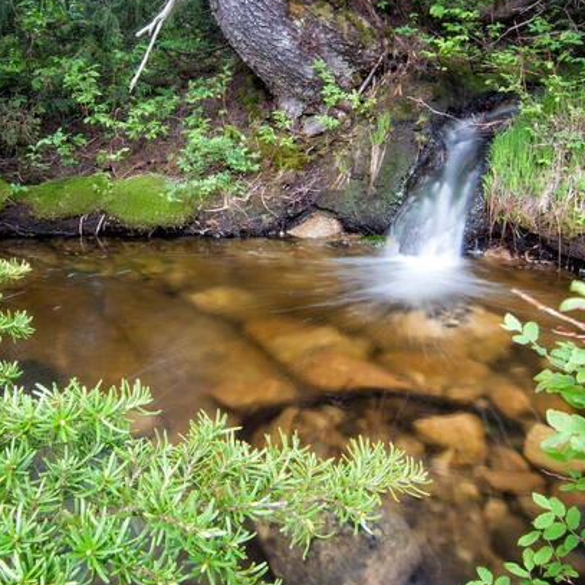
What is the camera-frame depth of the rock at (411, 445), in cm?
263.8
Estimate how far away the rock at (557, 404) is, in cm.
304.3
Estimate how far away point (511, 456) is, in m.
2.555
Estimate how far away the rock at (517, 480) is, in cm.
241.1
